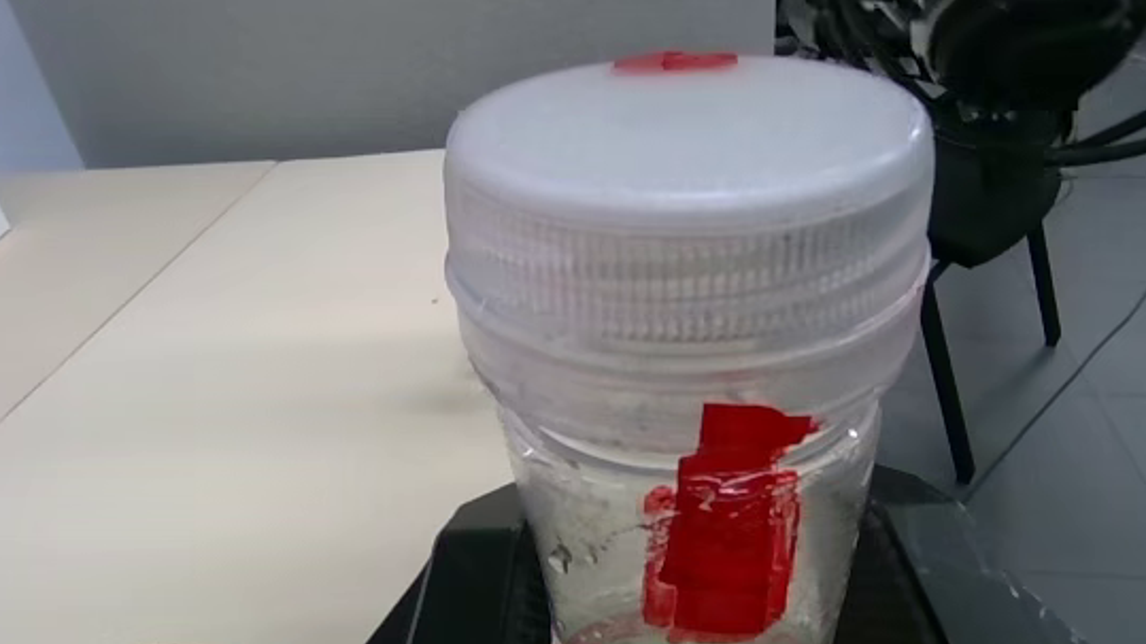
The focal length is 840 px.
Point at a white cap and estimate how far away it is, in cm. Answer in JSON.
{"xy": [683, 224], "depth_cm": 5.3}
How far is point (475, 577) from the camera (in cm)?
7.0
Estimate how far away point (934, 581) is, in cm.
6.5
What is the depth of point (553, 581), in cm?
7.7
